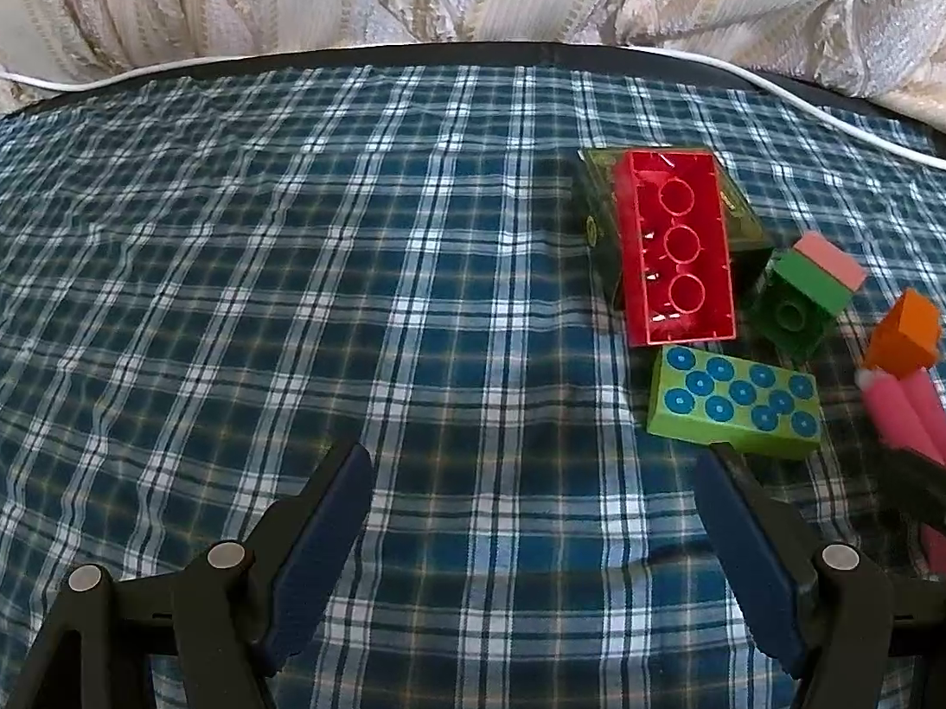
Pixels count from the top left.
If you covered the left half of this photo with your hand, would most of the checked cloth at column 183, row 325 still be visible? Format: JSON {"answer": "no"}
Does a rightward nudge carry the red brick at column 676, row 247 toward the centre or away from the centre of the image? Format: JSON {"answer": "away from the centre"}
